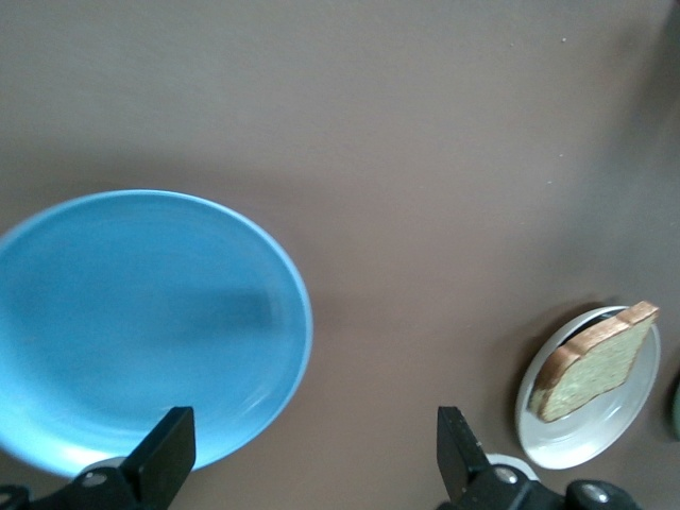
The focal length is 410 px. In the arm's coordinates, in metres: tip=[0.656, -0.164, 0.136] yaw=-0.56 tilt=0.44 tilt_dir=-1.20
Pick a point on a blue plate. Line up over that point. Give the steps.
Blue plate: pixel (150, 302)
Going straight down, the gripper lands at: (258, 289)
Gap right in the picture ≈ -0.069 m
Gap up in the picture ≈ 0.001 m
Picture right, in the arm's axes = (cos(yaw), sin(yaw)) = (cos(-0.56), sin(-0.56)) = (0.847, -0.531)
Picture up, in the arm's axes = (-sin(yaw), cos(yaw)) = (0.531, 0.847)
Move = gap right * picture right + gap up * picture up = -0.069 * (0.847, -0.531) + 0.001 * (0.531, 0.847) = (-0.058, 0.037) m
New position = tip + move = (0.656, -0.164) + (-0.058, 0.037) = (0.598, -0.127) m
Distance to move = sqrt((-0.058)^2 + 0.037^2) = 0.069 m
Already lined up (within 0.02 m)? 0.069 >= 0.02, so no
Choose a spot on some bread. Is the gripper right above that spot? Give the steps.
Bread: pixel (591, 366)
Going straight down, the gripper lands at: (258, 289)
Gap right in the picture ≈ 0.297 m
Gap up in the picture ≈ -0.117 m
Picture right, in the arm's axes = (cos(yaw), sin(yaw)) = (cos(-0.56), sin(-0.56)) = (0.847, -0.531)
Picture up, in the arm's axes = (-sin(yaw), cos(yaw)) = (0.531, 0.847)
Move = gap right * picture right + gap up * picture up = 0.297 * (0.847, -0.531) + (-0.117) * (0.531, 0.847) = (0.189, -0.257) m
New position = tip + move = (0.656, -0.164) + (0.189, -0.257) = (0.845, -0.421) m
Distance to move = sqrt(0.189^2 + (-0.257)^2) = 0.319 m
Lined up (within 0.02 m)? 0.319 >= 0.02, so no
